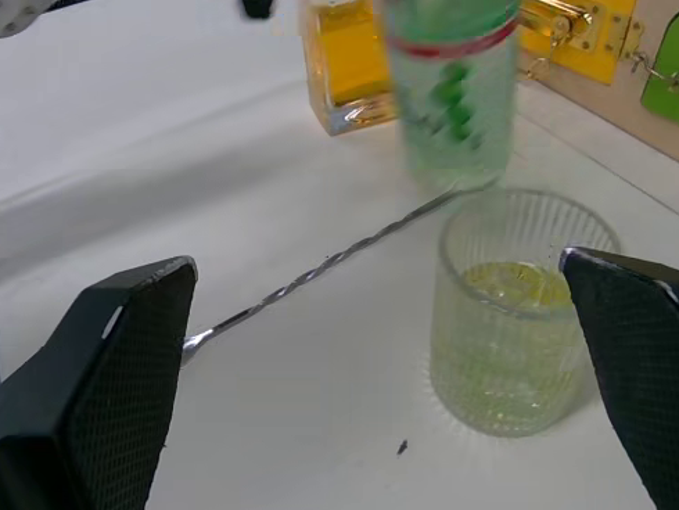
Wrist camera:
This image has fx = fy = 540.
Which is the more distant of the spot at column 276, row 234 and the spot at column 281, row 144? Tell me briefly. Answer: The spot at column 281, row 144 is further away.
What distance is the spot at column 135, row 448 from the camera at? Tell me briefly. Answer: Maybe 0.073 meters.
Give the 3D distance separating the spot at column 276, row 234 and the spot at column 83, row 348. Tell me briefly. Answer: I'd say 0.285 meters.
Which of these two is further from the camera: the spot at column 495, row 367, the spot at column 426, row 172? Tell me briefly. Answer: The spot at column 426, row 172 sits farther back.
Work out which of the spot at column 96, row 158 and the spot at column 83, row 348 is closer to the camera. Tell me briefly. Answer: The spot at column 83, row 348.
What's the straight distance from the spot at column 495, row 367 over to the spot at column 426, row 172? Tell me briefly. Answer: Looks like 0.161 meters.
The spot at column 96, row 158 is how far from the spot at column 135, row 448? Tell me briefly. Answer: ~0.391 meters
